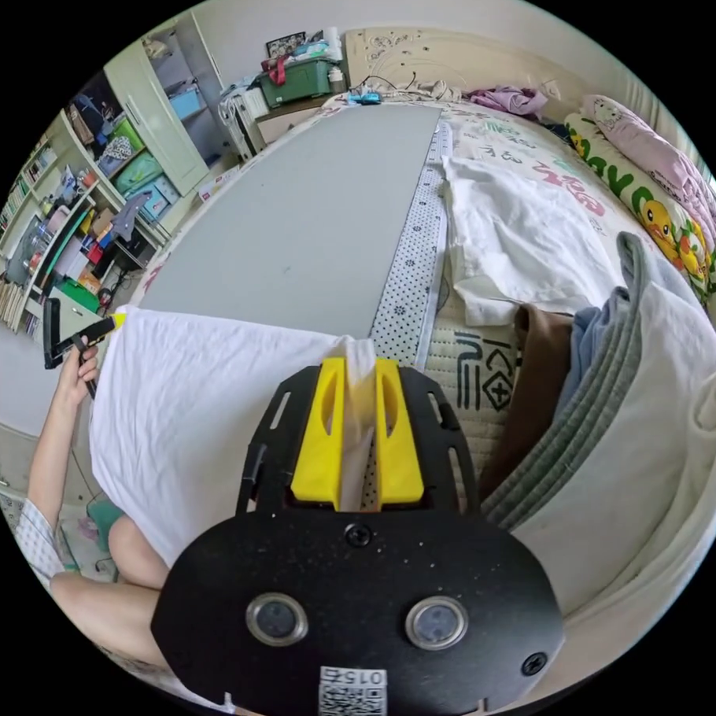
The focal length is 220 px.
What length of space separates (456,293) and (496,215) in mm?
162

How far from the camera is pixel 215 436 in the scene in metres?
0.182

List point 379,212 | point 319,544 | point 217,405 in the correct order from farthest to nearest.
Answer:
point 379,212, point 217,405, point 319,544

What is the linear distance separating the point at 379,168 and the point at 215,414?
431 millimetres

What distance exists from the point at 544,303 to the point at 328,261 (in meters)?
0.231

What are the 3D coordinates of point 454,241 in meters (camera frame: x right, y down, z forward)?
(0.108, -0.132, 0.219)

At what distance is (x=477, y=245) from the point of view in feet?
0.685

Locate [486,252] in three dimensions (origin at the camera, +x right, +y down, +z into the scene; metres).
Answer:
(0.137, -0.113, 0.202)

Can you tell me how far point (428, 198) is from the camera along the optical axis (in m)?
0.257

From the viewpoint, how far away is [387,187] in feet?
0.903

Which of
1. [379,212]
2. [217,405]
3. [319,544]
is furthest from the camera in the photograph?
[379,212]

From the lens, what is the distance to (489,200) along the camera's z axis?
0.239 meters

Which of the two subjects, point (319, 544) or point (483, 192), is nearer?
point (319, 544)

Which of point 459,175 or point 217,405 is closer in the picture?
point 217,405

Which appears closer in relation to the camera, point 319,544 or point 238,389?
point 319,544

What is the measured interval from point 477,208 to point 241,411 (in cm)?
36.9

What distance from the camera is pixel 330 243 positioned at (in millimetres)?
247

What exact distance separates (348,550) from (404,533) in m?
0.014

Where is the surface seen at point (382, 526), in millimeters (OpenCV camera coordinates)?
(6, 41, 45)

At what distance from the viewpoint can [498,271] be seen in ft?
0.627

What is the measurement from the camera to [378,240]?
23.7 centimetres

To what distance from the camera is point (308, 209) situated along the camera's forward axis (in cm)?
28.1

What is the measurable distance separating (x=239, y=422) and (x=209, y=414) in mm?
42
